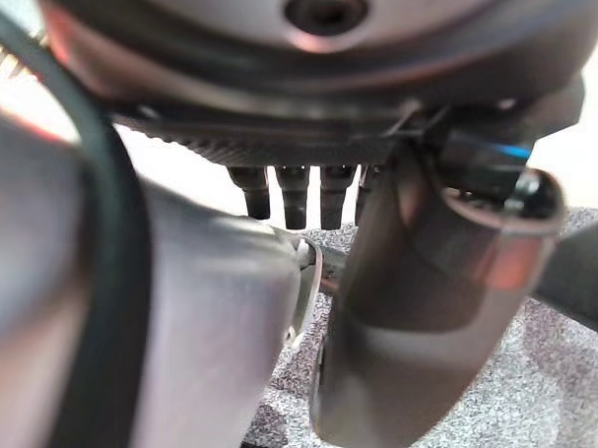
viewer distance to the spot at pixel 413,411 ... 7.5 cm
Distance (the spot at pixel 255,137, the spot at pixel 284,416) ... 50.1 cm
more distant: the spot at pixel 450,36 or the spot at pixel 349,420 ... the spot at pixel 349,420
